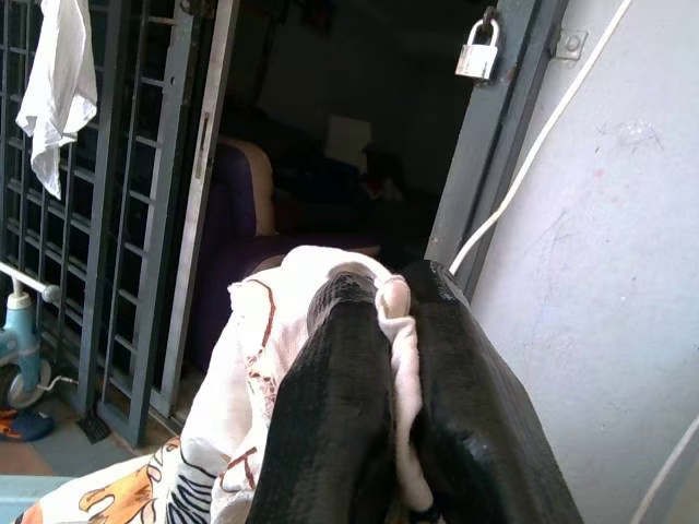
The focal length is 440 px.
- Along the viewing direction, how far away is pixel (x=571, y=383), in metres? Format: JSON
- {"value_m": 0.639}
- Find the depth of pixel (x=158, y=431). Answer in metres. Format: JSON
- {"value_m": 1.193}
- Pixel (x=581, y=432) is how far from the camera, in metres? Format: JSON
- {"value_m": 0.638}
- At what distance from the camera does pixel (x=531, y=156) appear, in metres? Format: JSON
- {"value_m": 0.432}
